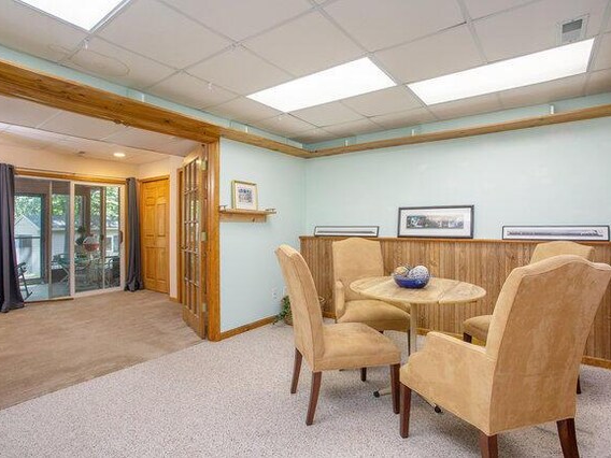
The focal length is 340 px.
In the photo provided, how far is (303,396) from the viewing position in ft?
8.00

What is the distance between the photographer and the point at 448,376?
1666 mm

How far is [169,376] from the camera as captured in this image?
2754mm

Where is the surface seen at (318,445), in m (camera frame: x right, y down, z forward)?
(0.07, 1.22, 1.90)

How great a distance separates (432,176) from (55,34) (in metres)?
3.65

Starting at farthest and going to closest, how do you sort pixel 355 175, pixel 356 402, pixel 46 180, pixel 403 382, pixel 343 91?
pixel 46 180, pixel 355 175, pixel 343 91, pixel 356 402, pixel 403 382

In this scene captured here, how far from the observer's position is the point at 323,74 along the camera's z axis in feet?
9.22

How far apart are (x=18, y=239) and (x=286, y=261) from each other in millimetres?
5648

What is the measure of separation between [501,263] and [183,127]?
3.42 metres

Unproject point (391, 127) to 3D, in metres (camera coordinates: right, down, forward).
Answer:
(1.06, -1.27, 4.22)

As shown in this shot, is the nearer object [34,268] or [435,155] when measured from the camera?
[435,155]

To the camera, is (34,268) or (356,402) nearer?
(356,402)

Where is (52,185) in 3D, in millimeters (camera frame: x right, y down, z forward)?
(-4284, -736, 5589)

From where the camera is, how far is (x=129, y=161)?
6.28 metres

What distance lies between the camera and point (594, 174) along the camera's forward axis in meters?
3.14

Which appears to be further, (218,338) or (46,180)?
(46,180)

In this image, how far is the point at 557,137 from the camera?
3.29 meters

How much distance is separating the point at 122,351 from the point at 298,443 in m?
2.26

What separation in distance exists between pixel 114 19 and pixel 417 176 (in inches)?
130

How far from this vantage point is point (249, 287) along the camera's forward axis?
4.02 meters

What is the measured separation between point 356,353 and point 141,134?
131 inches

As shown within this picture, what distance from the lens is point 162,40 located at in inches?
87.0

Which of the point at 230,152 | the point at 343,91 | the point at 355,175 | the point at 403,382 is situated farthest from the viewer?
the point at 355,175
